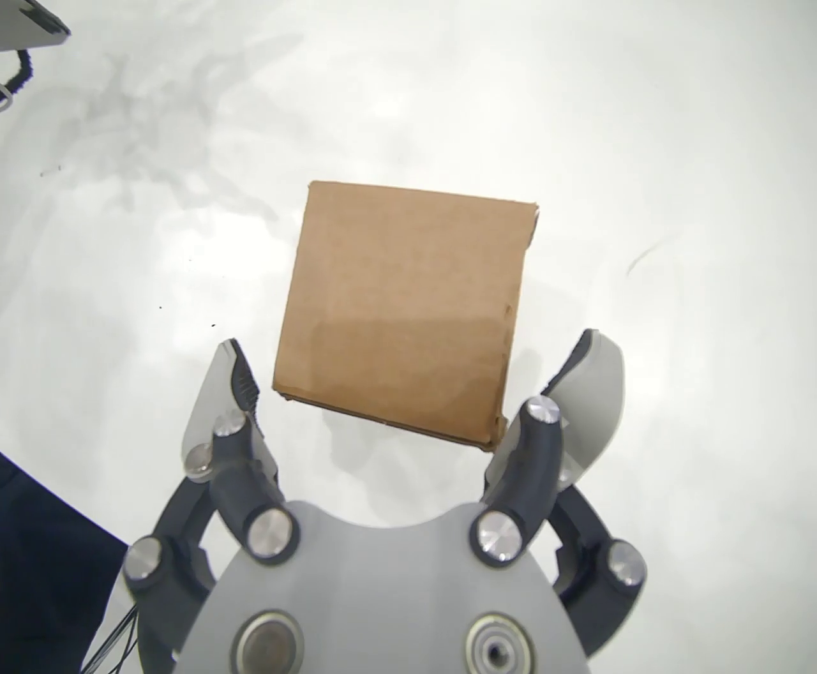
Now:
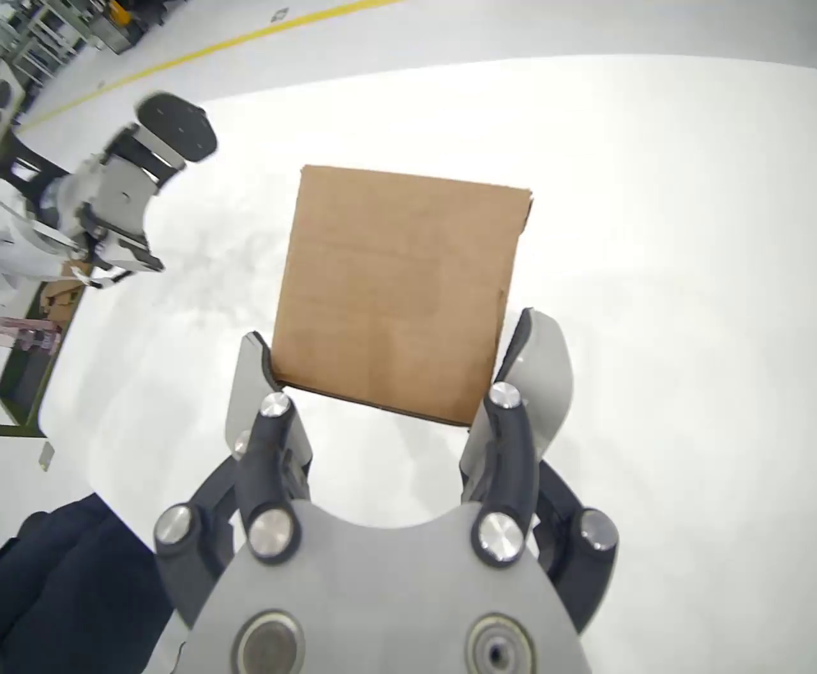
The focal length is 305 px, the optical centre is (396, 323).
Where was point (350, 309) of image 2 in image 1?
moved
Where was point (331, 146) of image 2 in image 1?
out of view
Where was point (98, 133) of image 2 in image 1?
out of view
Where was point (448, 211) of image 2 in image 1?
moved
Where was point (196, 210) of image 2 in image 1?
[106, 26]
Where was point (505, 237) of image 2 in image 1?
moved
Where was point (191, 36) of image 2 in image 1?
out of view
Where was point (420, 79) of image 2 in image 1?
out of view
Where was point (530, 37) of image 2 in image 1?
out of view
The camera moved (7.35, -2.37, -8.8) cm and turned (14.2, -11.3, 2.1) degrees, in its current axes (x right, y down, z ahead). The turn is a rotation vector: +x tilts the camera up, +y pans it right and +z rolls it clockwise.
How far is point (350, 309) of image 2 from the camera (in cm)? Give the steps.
Same point in image 1: it moved, so can't triangulate
Depth by eye ≈ 9.6 cm
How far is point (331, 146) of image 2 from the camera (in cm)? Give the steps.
Same point in image 1: out of view, so can't triangulate
Depth by eye ≈ 35.7 cm
